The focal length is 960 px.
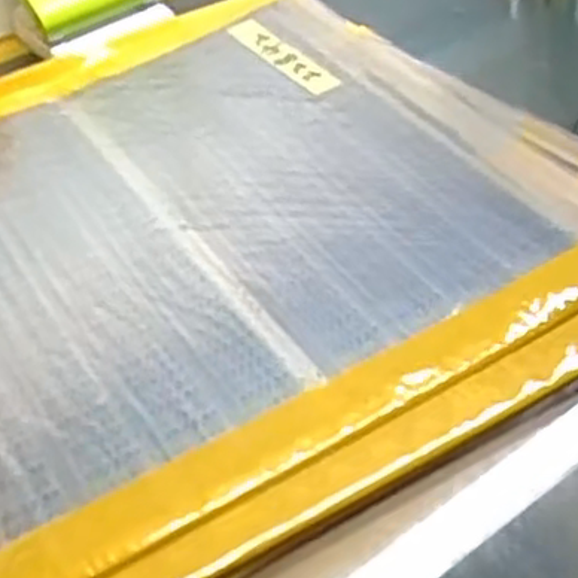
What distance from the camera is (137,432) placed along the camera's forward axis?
1.441ft

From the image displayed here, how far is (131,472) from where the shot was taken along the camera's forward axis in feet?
1.38

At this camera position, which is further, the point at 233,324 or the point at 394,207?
the point at 394,207

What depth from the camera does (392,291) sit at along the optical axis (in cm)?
49.0

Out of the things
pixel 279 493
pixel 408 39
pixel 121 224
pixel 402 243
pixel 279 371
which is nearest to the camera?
pixel 279 493

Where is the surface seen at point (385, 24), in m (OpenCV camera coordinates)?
(0.104, -0.281, 1.061)

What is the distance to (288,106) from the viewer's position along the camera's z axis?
0.64 meters

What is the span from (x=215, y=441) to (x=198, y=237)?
0.15 metres

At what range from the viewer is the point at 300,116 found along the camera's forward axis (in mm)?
629

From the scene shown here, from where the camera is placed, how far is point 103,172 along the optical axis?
0.62 meters

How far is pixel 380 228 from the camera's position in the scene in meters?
0.53

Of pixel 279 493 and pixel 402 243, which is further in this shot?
pixel 402 243

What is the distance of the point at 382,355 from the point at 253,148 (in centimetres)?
20.8

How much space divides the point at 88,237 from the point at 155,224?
3.8 centimetres

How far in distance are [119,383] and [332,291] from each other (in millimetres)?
116

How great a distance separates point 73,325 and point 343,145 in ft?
0.66

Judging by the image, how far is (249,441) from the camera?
42.6 centimetres

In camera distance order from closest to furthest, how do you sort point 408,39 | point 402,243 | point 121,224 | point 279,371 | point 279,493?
point 279,493 < point 279,371 < point 402,243 < point 121,224 < point 408,39

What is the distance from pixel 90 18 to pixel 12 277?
0.28m

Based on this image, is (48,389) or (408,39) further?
(408,39)

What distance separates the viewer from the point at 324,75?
653 millimetres

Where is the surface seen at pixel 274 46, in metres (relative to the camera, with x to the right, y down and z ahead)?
(-0.008, -0.167, 0.695)

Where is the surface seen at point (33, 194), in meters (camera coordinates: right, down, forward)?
(-0.151, -0.055, 0.599)
